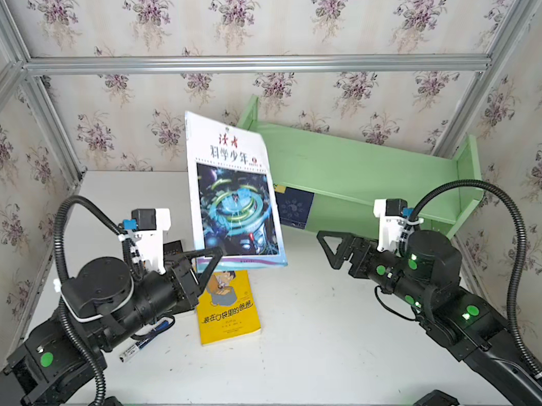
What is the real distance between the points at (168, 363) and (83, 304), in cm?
52.5
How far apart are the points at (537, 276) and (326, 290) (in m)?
0.481
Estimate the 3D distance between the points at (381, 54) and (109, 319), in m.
0.957
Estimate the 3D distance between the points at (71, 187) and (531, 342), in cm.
135.5
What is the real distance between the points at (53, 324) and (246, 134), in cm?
45.2
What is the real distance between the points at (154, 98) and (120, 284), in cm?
82.4
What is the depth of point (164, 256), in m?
0.525
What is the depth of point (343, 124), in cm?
117.6
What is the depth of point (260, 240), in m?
0.647
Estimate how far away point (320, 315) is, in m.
0.939
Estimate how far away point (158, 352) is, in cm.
86.4
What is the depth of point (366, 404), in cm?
79.8
